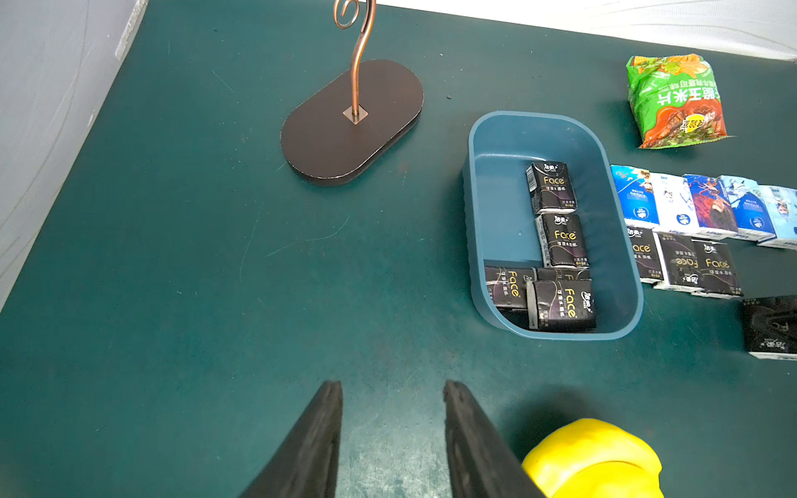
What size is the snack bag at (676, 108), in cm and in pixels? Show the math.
True size ≈ 12.0 cm
Edges: (668, 56), (683, 145)
Size in pixels = sqrt((683 - 668)^2 + (145 - 56)^2) = 90 px
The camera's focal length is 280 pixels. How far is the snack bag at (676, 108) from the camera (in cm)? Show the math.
Distance = focal length * true size / size in pixels = 280 * 12.0 / 90 = 37.3 cm
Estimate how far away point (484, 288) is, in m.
0.259
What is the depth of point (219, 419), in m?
0.266
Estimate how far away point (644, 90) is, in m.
0.395
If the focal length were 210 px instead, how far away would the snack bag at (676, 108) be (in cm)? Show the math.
Distance = focal length * true size / size in pixels = 210 * 12.0 / 90 = 28.0 cm
